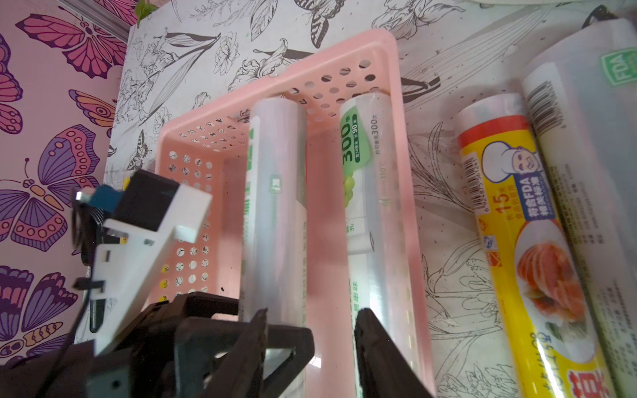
**Question:** Estimate how much forward motion is left before the fingertips draw level with the pink perforated basket at pixel 202,151. In cm, please. Answer in JSON.
**Answer:** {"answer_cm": 21.9}

**Question:** Up or down in my own frame, to aim at the yellow-labelled plastic-wrap roll at pixel 560,365? Answer in JSON.
**Answer:** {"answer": "down"}

**Question:** From the gripper's perspective, how far above or below its aim is the pink perforated basket at pixel 202,151, in cm? Answer in JSON. Positive means down.
**Answer:** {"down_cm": -0.7}

**Question:** Camera distance of the yellow-labelled plastic-wrap roll at pixel 560,365, in cm? Answer in JSON.
**Answer:** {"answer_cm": 11.6}

